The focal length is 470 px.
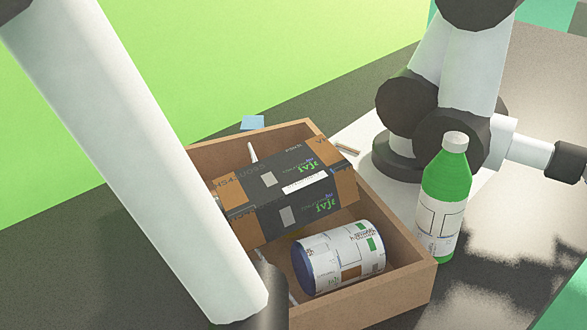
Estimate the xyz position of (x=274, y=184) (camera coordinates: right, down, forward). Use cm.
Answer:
(-2.5, 2.5, 60.9)

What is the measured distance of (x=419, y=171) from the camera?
789 mm

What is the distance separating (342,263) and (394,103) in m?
0.295

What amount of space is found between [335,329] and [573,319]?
116.8cm

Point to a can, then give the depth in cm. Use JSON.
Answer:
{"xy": [338, 256], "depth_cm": 58.5}

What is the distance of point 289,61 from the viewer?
51.21 inches

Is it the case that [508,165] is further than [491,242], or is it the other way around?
[508,165]

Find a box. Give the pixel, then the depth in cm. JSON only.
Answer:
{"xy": [286, 191], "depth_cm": 59.1}

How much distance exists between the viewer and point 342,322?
554mm

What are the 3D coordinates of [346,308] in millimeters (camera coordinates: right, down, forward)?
(62, 165, 540)

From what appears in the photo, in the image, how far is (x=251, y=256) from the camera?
0.675 m

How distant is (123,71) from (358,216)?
52.9 cm

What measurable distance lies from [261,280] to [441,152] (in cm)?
31.8

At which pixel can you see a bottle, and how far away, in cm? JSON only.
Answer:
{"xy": [443, 198], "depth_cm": 59.2}

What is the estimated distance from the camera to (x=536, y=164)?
0.674m

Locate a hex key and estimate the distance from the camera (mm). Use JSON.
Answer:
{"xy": [346, 147], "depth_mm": 890}

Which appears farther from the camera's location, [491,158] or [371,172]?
[371,172]

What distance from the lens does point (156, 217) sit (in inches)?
11.17

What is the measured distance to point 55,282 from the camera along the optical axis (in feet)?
2.124

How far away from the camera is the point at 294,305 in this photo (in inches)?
23.49

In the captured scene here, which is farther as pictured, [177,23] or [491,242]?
[177,23]
